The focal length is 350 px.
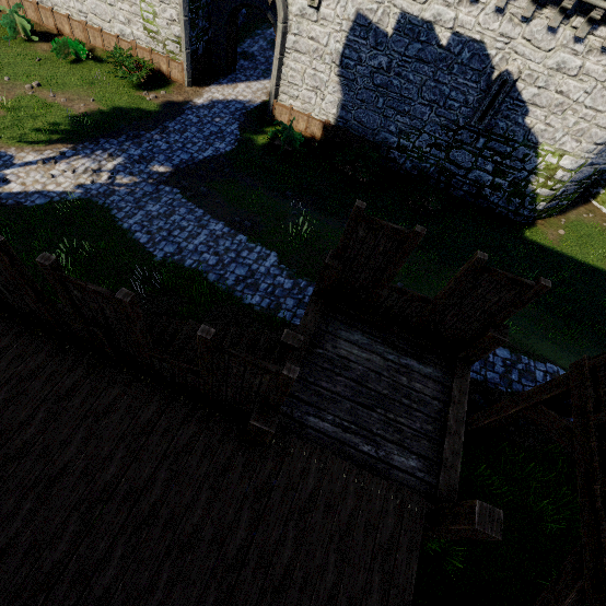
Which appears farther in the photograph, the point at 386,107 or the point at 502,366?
the point at 386,107

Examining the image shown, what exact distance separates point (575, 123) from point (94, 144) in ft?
67.0

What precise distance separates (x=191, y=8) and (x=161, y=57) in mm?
2870

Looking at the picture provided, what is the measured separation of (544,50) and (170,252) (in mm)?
15773

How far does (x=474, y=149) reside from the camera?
17.2m

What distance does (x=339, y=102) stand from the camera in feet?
58.1

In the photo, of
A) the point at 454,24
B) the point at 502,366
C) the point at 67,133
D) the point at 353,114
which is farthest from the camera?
the point at 353,114

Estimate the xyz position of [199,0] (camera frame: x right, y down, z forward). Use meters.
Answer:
(-5.18, -14.86, 17.84)

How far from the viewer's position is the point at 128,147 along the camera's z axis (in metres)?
15.9

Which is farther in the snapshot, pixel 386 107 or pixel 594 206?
pixel 594 206

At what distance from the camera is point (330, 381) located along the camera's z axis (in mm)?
6052

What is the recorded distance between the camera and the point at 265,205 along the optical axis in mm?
14773

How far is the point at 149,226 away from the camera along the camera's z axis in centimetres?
1307

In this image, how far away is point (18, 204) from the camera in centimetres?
1283

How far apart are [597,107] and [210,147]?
53.3 ft

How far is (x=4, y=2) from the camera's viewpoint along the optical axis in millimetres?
19729

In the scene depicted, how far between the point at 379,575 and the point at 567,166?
18.7m

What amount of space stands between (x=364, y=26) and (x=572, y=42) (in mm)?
7664

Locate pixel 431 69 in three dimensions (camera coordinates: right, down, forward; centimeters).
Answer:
(538, -978, 1551)

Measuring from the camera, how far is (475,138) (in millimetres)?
16835

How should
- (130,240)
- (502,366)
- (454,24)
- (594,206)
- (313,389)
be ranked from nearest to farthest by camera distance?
(313,389), (502,366), (130,240), (454,24), (594,206)

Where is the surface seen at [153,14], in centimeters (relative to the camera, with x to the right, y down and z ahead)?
(-742, -1411, 1765)

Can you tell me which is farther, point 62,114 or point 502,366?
point 62,114
